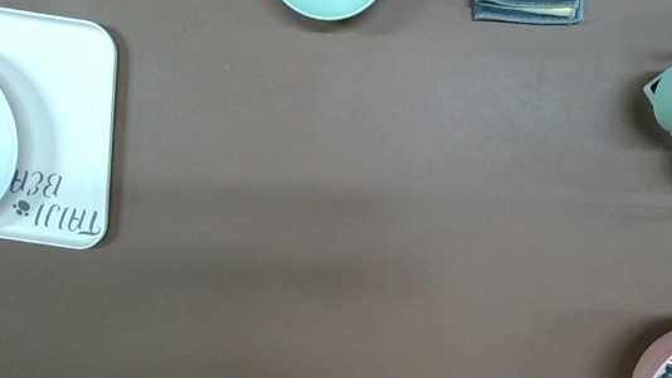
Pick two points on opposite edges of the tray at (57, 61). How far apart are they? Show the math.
Real size ≈ 26.7 cm
Edge pixels: (58, 17), (58, 246)
Apparent size = 246 − 17 = 229 px
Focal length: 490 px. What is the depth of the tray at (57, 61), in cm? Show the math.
Distance from the camera = focal length × real size ÷ apparent size = 490 × 26.7 ÷ 229 = 57.1 cm
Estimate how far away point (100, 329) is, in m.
0.607
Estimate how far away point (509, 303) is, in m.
0.596
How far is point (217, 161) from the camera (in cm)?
57.4
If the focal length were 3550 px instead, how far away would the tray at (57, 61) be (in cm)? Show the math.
Distance from the camera = focal length × real size ÷ apparent size = 3550 × 26.7 ÷ 229 = 413.9 cm
